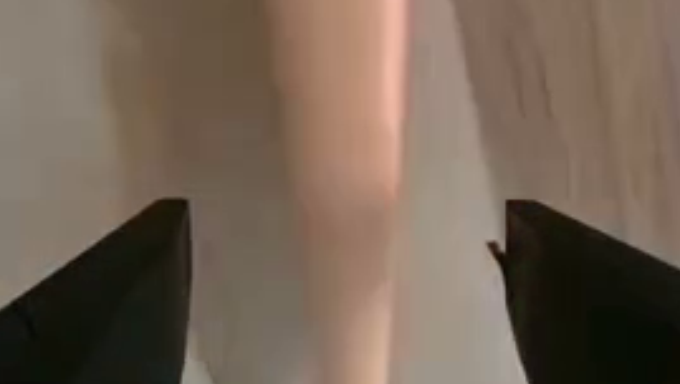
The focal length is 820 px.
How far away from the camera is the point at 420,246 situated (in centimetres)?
13.3

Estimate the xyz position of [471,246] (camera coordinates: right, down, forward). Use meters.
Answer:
(0.021, 0.008, 0.134)

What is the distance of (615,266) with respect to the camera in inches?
3.38

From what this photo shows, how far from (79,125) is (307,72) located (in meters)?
0.035

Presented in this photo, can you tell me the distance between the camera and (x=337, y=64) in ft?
0.380

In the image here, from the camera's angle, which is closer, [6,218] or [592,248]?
[592,248]

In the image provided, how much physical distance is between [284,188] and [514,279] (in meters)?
0.040

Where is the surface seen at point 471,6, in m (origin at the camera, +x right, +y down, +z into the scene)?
(0.019, -0.027, 0.118)

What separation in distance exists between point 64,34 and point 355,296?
6.0 centimetres

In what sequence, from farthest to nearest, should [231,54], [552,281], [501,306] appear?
[501,306] → [231,54] → [552,281]

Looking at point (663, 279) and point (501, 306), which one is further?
point (501, 306)

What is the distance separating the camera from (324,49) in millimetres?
115

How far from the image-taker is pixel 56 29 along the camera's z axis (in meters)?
0.114

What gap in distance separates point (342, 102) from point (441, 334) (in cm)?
4.6

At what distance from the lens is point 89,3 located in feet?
0.370

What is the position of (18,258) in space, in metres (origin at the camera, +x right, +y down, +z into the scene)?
(-0.051, 0.011, 0.129)

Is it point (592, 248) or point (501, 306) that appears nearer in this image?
point (592, 248)

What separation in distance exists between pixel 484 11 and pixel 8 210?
3.09 inches

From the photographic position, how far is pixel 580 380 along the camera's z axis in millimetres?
89

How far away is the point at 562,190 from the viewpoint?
5.17 inches

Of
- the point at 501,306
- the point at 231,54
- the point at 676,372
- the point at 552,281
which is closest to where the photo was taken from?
the point at 676,372

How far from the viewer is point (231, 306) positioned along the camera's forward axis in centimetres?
13.6
